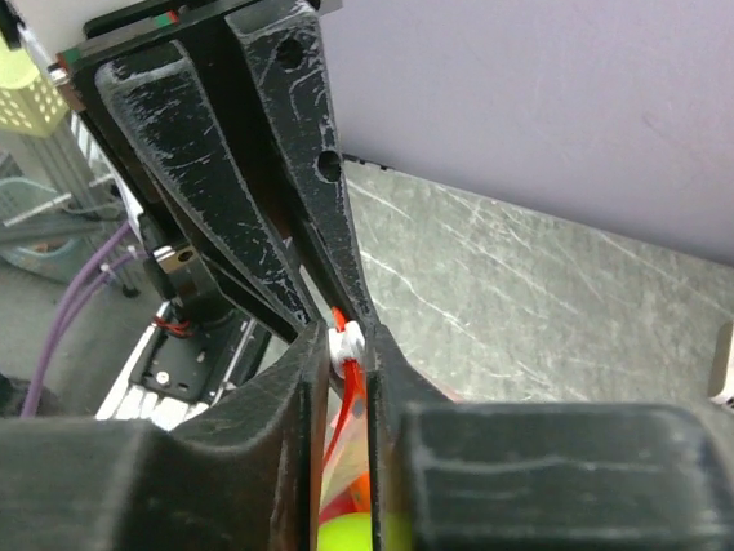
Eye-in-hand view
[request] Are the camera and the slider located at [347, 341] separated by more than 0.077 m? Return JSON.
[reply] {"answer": true}
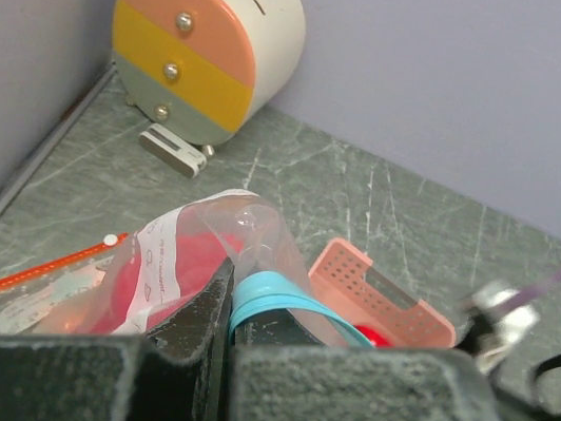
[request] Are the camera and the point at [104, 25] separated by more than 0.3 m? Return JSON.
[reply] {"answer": true}
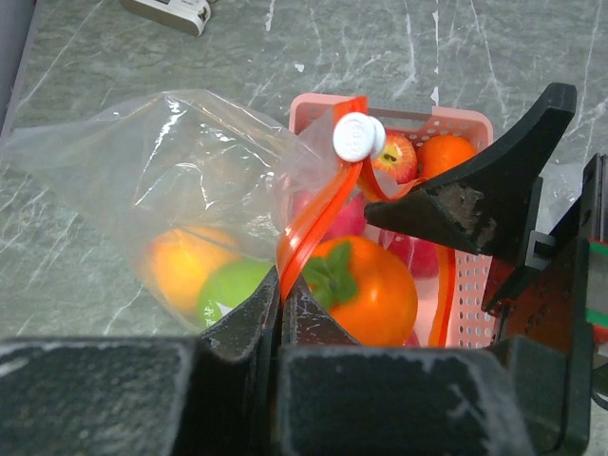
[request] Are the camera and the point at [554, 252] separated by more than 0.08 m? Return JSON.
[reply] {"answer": true}
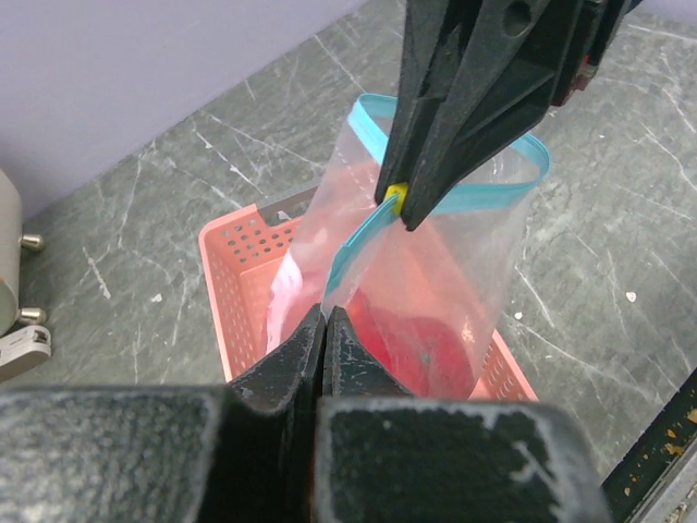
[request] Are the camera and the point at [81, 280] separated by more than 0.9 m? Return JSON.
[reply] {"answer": false}
